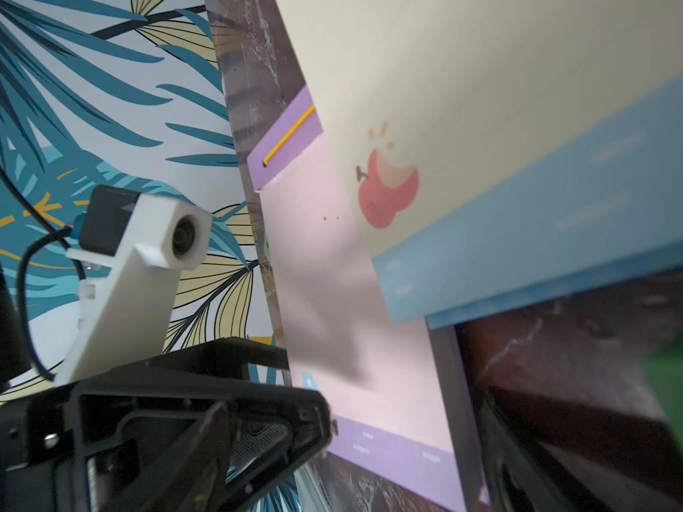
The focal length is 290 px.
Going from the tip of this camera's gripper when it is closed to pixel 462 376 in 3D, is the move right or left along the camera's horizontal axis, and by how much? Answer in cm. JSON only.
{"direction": "right", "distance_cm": 3.6}

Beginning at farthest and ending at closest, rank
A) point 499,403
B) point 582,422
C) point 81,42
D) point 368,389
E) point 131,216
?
1. point 81,42
2. point 131,216
3. point 368,389
4. point 499,403
5. point 582,422

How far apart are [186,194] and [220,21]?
21.7cm

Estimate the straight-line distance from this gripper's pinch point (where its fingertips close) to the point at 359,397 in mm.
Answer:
21

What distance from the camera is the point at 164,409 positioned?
0.338ft

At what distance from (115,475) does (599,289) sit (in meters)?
0.147

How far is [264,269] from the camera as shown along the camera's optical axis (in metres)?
0.386

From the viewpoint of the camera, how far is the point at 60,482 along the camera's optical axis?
94 millimetres

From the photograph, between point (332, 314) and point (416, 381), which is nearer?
point (416, 381)

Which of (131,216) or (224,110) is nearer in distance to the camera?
(131,216)

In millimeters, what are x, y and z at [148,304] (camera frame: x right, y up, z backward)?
(-96, -23, -148)

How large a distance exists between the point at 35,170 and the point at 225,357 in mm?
395

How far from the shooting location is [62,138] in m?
0.377

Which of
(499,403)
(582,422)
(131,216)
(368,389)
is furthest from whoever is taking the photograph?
(131,216)

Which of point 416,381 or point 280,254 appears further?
point 280,254

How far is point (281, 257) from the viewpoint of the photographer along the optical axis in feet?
0.486

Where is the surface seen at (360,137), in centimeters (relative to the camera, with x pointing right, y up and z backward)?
(0.5, 3.0, -7.7)

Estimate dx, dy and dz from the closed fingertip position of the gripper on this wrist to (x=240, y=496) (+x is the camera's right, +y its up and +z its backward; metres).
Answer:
(-0.038, -0.027, -0.004)

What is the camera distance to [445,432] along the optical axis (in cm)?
8.6

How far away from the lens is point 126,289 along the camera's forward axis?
0.135 metres

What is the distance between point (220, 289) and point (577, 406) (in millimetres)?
461

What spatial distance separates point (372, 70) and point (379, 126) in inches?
0.55

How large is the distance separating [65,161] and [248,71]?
0.950 ft

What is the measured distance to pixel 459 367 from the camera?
9.3 centimetres

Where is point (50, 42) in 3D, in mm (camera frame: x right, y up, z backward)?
(-362, 248, -370)

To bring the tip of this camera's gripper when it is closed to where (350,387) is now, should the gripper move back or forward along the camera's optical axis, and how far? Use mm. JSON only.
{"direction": "forward", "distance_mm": 24}

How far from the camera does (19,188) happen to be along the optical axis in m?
0.360
